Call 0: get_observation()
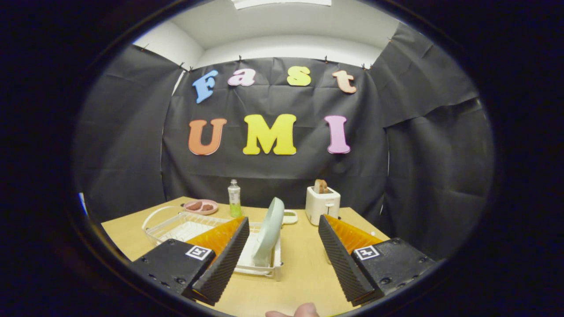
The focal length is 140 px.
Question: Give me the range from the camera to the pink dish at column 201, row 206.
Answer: 648 mm.

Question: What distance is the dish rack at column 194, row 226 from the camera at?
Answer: 402 mm.

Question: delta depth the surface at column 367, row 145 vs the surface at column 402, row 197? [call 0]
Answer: 224 mm.

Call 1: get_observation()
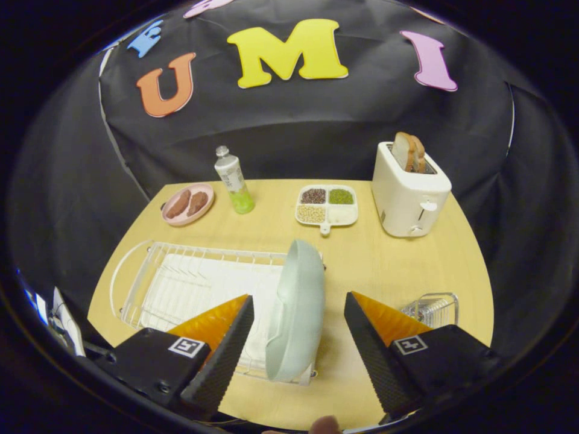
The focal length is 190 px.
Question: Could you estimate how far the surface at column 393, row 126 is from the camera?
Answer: 489 mm.

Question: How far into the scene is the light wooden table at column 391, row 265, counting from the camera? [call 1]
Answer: 350 mm.

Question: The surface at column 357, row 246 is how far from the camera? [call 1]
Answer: 404 mm.

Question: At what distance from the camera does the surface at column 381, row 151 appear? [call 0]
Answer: 844 mm.

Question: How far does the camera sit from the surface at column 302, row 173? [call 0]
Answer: 878 mm.

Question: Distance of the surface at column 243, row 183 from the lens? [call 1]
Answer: 478 mm.

